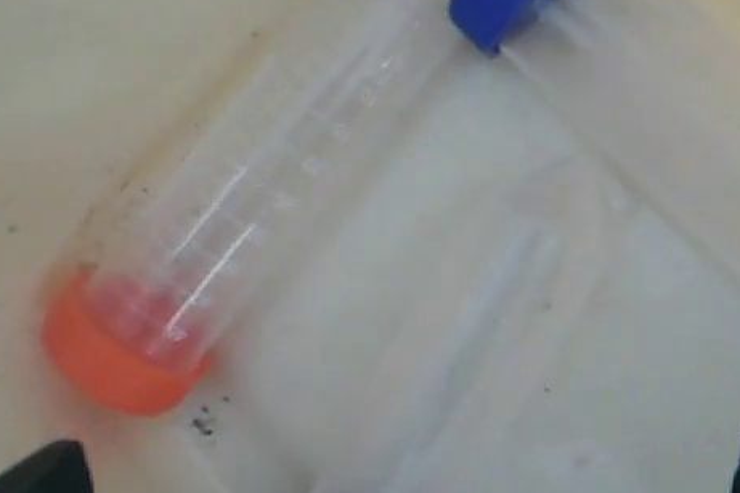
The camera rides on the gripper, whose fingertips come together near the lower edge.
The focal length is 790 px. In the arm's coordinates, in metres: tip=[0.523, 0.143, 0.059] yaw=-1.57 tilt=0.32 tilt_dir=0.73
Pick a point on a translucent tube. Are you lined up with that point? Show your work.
Translucent tube: pixel (132, 333)
Where the gripper would land: (463, 391)
Offset right in the image ≈ -0.066 m
Offset up in the image ≈ 0.014 m
Image right, in the arm's axes = (cos(yaw), sin(yaw)) = (cos(-1.57), sin(-1.57)) = (0.001, -1.000)
Image up, in the arm's axes = (-sin(yaw), cos(yaw)) = (1.000, 0.001)
Move = offset right × image right + offset up × image up = -0.066 × (0.001, -1.000) + 0.014 × (1.000, 0.001) = (0.014, 0.066) m
New position = tip + move = (0.523, 0.143) + (0.014, 0.066) = (0.537, 0.209) m
Distance to move = √(0.014² + 0.066²) = 0.067 m
Lined up (within 0.02 m)? 0.067 ≥ 0.02, so no
